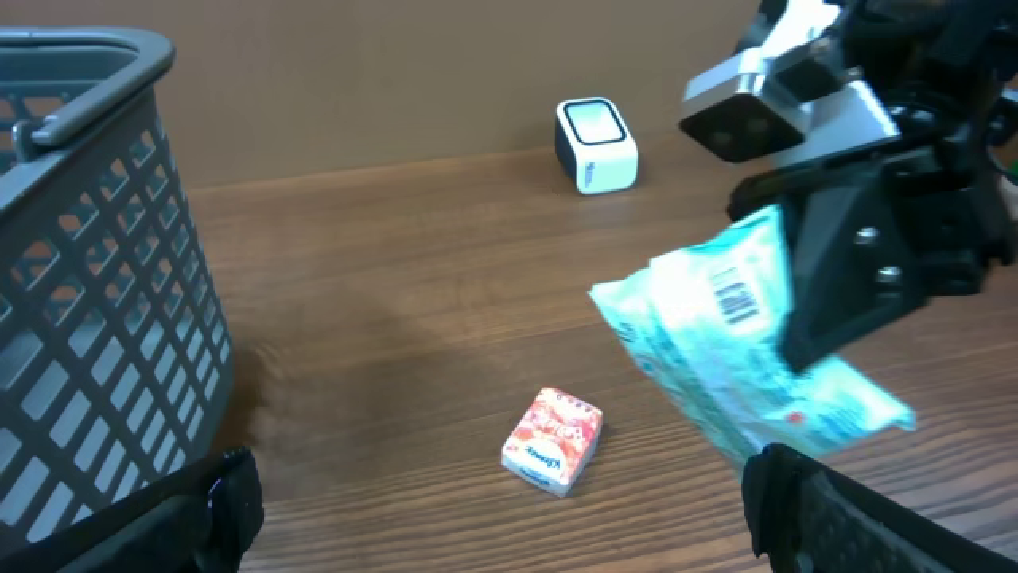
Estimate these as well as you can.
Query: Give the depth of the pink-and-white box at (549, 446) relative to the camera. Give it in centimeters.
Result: It's roughly 39.6 cm from the lens.
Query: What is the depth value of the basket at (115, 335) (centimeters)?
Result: The camera is 27.7 cm from the basket at (115, 335).
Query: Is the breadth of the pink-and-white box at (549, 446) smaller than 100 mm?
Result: yep
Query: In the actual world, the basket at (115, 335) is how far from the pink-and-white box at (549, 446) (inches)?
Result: Roughly 11.3 in in a straight line.
